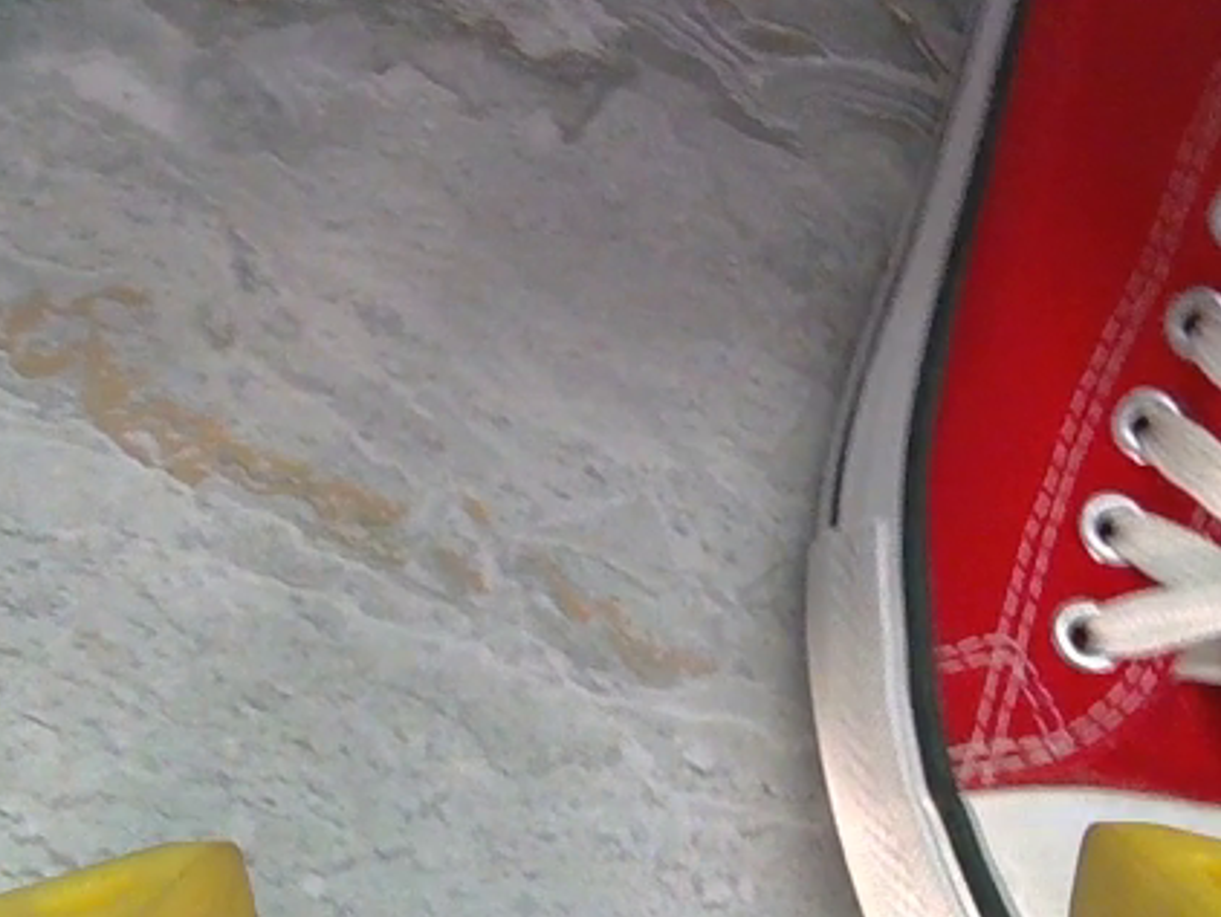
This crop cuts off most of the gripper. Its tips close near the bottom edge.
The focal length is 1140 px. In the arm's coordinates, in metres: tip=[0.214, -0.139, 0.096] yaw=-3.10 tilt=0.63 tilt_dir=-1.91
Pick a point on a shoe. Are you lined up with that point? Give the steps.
Shoe: pixel (1098, 603)
Spot straight below the gripper: (513, 770)
Error right in the picture ≈ 0.075 m
Error up in the picture ≈ 0.024 m
Picture right, in the arm's axes = (cos(yaw), sin(yaw)) = (cos(-3.10), sin(-3.10)) = (-0.999, -0.042)
Picture up, in the arm's axes = (-sin(yaw), cos(yaw)) = (0.042, -0.999)
Move = error right × picture right + error up × picture up = 0.075 × (-0.999, -0.042) + 0.024 × (0.042, -0.999) = (-0.074, -0.027) m
Target = tip + move = (0.214, -0.139) + (-0.074, -0.027) = (0.140, -0.166) m
Length of the move = √((-0.074)² + (-0.027)²) = 0.079 m
Lined up (within 0.02 m)? 0.079 ≥ 0.02, so no
